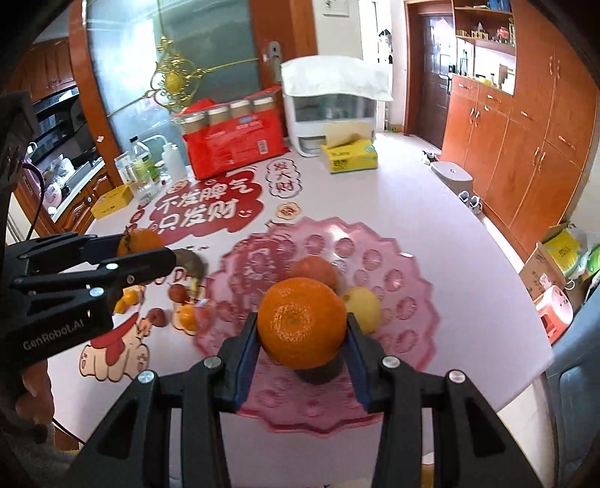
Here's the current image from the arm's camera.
(1) Less than 10 cm from the camera: is that where the plate at (413, 270) is?
Solution: No
(2) So how far away from us is the surface at (261, 128) in this picture? Use cm. Roughly is fine.
Solution: 57 cm
(3) Please estimate how far the surface at (161, 397) lies from the plate at (413, 270). Use cm. Roughly is fine.
Solution: 27 cm
(4) dist the surface at (324, 224) to the surface at (467, 356)? Use cm. Roughly is fine.
Solution: 28 cm
(5) How far off is the surface at (422, 90) from whoever took this picture? Use cm. Roughly is fine.
Solution: 214 cm
(6) is the camera less than 10 cm away from the surface at (161, 397)
Solution: Yes
